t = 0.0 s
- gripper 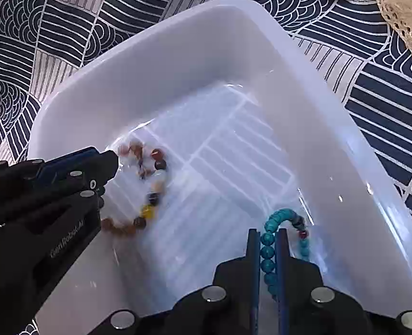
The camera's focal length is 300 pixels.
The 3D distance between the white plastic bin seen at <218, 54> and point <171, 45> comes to 1.6 inches.
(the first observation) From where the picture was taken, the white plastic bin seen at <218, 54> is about 9.2 inches away.
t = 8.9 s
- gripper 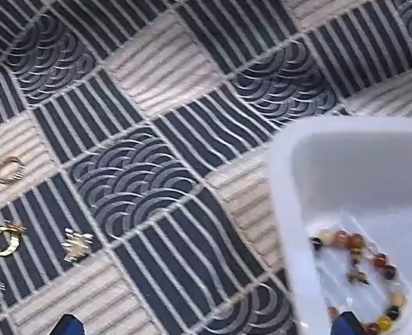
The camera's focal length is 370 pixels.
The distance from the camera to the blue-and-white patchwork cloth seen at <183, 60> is 11.7 inches.
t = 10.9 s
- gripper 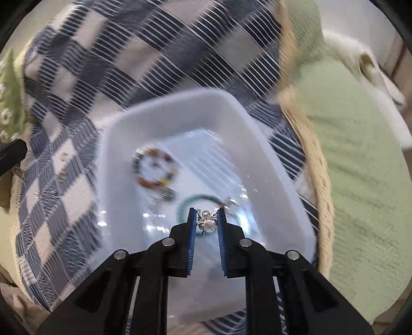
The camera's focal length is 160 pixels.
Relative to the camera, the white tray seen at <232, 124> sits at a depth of 9.0 inches.
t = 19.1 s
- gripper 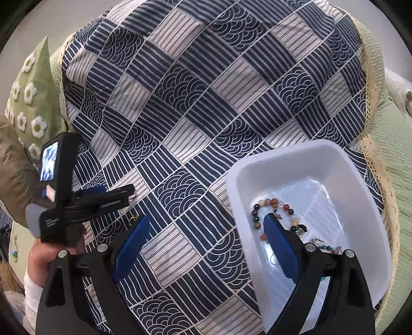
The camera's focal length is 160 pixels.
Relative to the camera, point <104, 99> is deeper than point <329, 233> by 2.6 inches.
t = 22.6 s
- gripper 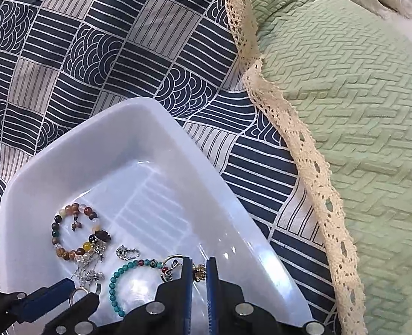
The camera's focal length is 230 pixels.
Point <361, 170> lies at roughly 6.4 inches from the camera.
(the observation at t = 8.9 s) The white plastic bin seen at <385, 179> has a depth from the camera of 9.0 inches.
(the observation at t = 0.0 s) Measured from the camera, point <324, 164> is 6.0 inches away.
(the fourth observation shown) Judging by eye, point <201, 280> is 7.2 inches from the camera.
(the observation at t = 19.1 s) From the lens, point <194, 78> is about 9.2 inches away.
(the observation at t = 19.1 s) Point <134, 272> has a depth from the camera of 7.7 inches.
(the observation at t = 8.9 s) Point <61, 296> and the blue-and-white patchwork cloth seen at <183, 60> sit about 8.0 inches from each other.
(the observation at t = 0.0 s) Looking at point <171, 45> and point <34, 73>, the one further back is point <34, 73>.
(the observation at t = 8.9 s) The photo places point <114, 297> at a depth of 7.8 inches.
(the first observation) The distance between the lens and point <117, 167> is 7.9 inches.
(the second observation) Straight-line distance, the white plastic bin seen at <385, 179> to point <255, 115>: 4.5 inches.
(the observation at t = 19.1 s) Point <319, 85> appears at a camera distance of 7.9 inches.
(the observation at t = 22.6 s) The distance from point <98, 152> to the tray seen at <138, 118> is 2.4 inches.
